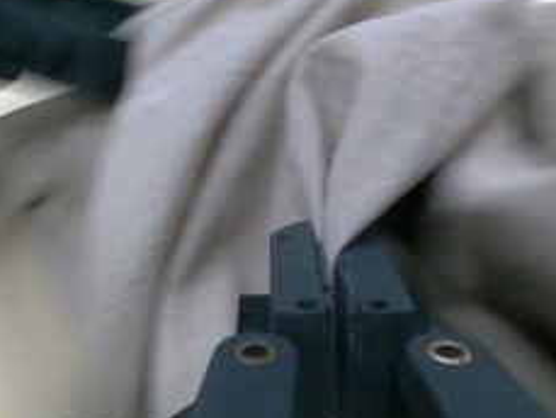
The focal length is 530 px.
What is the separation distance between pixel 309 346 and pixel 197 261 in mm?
74

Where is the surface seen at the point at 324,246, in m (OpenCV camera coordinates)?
(0.009, 0.007, 0.101)

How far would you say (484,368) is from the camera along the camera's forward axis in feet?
0.220

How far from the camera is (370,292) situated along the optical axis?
0.081 meters

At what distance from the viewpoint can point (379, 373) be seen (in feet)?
0.256

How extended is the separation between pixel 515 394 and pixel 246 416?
3.2 cm

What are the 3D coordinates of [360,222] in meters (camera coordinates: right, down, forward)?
(0.016, 0.003, 0.100)

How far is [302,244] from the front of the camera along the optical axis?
10.3 cm

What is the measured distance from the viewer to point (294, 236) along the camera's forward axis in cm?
10.9

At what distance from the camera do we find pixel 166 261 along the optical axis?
0.477 ft

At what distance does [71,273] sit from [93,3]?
0.106 metres

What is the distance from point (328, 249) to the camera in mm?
99

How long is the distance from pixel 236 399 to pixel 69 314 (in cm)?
16.7

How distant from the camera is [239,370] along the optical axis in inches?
2.57

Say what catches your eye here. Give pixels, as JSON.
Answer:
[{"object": "fabric", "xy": [389, 91]}]
